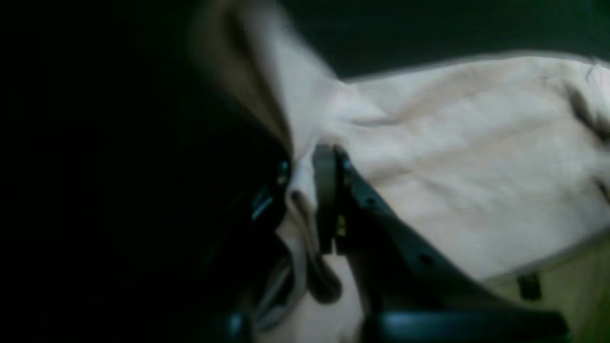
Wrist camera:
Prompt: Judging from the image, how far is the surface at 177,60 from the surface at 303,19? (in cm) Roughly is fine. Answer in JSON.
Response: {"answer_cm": 10}

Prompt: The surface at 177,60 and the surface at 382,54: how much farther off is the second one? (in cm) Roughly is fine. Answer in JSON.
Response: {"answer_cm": 4}

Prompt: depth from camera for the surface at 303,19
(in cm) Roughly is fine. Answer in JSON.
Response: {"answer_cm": 20}

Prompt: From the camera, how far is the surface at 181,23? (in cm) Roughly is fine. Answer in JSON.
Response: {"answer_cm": 18}

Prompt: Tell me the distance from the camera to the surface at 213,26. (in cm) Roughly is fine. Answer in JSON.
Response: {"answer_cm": 18}

